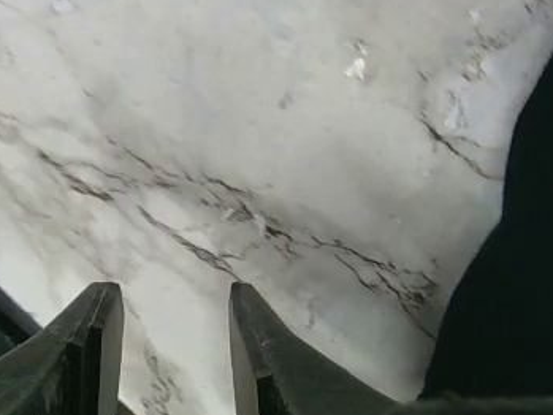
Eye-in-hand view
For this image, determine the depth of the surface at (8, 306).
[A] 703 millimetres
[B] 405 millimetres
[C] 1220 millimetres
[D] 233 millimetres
D
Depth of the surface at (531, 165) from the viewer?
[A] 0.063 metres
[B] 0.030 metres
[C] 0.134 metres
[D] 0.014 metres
C
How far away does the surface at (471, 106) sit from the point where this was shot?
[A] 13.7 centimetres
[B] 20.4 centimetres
A
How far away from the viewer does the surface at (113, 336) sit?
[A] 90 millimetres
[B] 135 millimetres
B
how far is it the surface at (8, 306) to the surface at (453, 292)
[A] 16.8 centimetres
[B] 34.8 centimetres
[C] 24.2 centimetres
A
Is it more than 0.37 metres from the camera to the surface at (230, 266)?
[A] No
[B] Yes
A
